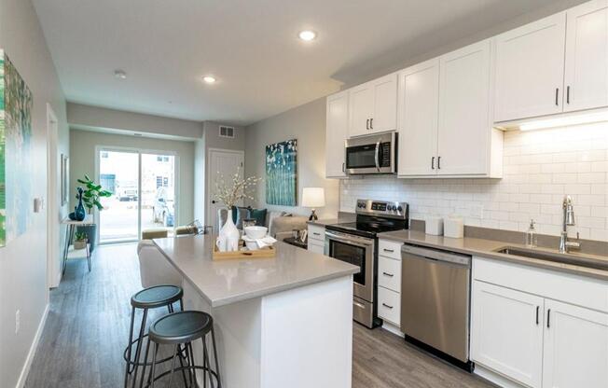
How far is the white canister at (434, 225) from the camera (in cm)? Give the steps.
Opposite edges: (434, 216), (434, 235)
Real size ≈ 18.3 cm
Size in the image = 235 − 216 = 19 px
Focal length ≈ 300 px
Distance from the camera = focal length × real size ÷ size in the image = 300 × 18.3 ÷ 19 = 288.9 cm
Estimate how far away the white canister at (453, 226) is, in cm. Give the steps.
Opposite edges: (453, 216), (453, 238)
Real size ≈ 19.1 cm
Size in the image = 238 − 216 = 22 px
Distance from the camera = focal length × real size ÷ size in the image = 300 × 19.1 ÷ 22 = 260.5 cm
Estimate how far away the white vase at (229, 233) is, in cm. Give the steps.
Opposite edges: (228, 209), (228, 252)
Real size ≈ 26.9 cm
Size in the image = 252 − 209 = 43 px
Distance from the camera = focal length × real size ÷ size in the image = 300 × 26.9 ÷ 43 = 187.7 cm
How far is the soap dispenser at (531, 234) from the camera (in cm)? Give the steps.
Opposite edges: (531, 219), (531, 247)
Real size ≈ 21.7 cm
Size in the image = 247 − 219 = 28 px
Distance from the camera = focal length × real size ÷ size in the image = 300 × 21.7 ÷ 28 = 232.5 cm
